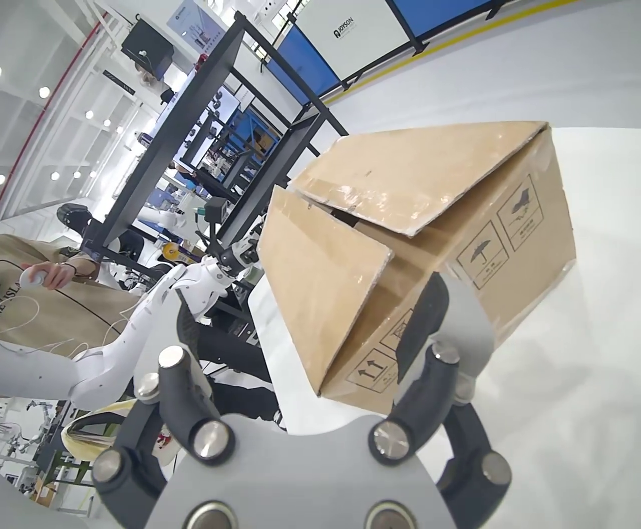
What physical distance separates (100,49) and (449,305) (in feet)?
17.974

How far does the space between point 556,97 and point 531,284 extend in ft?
4.956

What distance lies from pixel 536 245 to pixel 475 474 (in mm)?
198

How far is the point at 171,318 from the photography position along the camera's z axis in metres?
0.095

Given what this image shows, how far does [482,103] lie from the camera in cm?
136.1

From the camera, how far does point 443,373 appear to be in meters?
0.069

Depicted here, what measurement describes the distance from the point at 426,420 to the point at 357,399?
14.2cm

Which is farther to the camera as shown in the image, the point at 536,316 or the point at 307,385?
the point at 307,385

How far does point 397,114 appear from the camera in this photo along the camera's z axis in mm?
2007

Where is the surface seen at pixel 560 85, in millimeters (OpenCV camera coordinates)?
(1211, -877, 1035)

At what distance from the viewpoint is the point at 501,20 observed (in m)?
1.615

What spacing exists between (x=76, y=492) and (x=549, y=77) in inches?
189.16

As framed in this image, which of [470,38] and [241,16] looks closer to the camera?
[241,16]

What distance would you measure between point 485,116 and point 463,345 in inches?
68.88

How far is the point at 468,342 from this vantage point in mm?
76

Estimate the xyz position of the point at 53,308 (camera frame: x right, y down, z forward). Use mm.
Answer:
(-781, 133, 675)

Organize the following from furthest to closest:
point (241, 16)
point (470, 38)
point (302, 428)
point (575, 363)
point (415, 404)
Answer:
point (470, 38) > point (241, 16) > point (302, 428) > point (575, 363) > point (415, 404)

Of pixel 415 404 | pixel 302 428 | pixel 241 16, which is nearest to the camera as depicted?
pixel 415 404

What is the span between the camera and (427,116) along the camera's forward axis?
5.529ft

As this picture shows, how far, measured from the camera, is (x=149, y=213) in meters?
1.416

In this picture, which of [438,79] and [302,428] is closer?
[302,428]

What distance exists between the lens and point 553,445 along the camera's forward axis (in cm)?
17.8

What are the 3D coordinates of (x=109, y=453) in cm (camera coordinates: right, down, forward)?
(-5.5, 5.1, 6.0)
